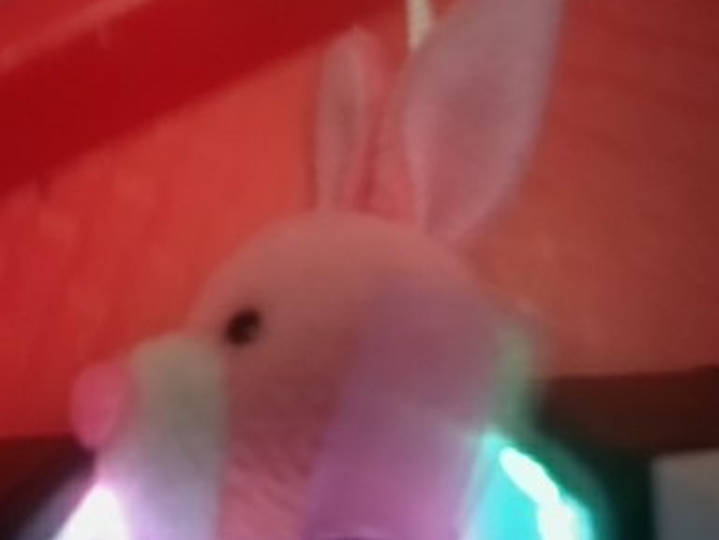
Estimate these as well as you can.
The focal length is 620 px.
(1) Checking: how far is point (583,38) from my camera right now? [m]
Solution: 0.090 metres
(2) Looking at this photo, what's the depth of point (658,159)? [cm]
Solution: 8.9 centimetres
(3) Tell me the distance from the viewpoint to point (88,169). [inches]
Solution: 3.4 inches
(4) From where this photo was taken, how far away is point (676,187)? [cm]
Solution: 8.9 centimetres
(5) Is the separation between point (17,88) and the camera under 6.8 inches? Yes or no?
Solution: yes
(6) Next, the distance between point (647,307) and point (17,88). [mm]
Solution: 94 millimetres
